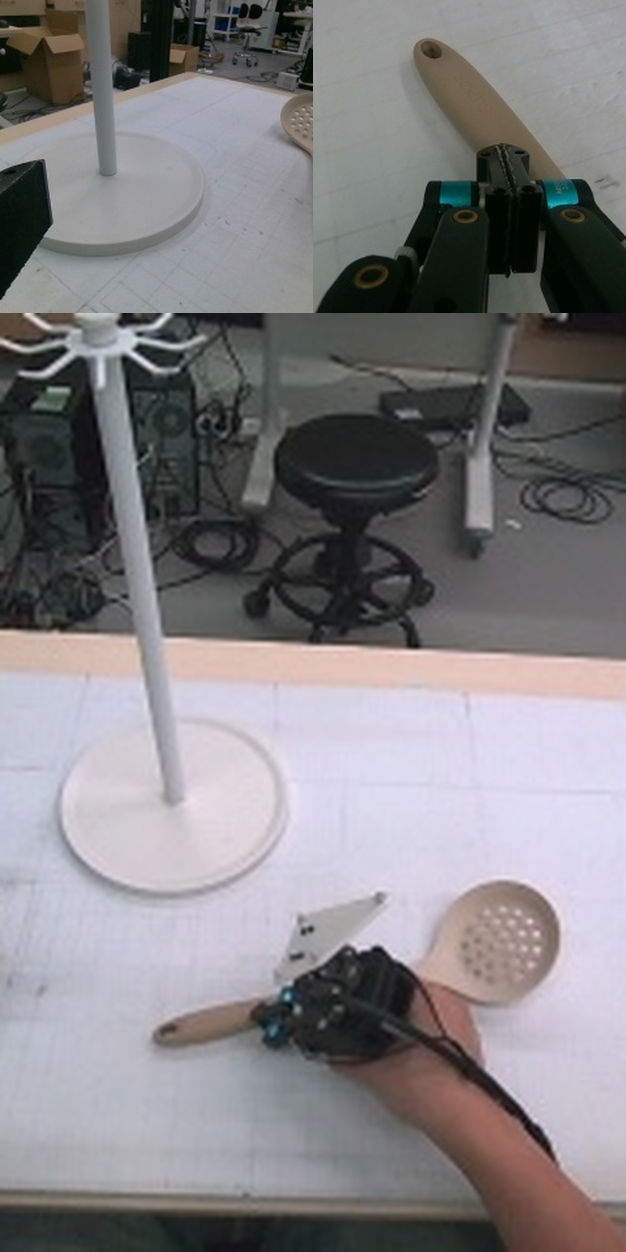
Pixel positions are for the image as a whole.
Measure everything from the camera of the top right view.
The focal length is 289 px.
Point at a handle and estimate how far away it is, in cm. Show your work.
Pixel: (468, 93)
Edges: (460, 134), (502, 99)
Size in pixels = √((502 - 460)² + (134 - 99)²) = 55 px
Actual size ≈ 2.2 cm
Distance from the camera = focal length × actual size / size in pixels = 289 × 2.2 / 55 = 11.6 cm
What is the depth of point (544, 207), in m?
0.08
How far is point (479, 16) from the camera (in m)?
0.16
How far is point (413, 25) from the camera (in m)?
0.16
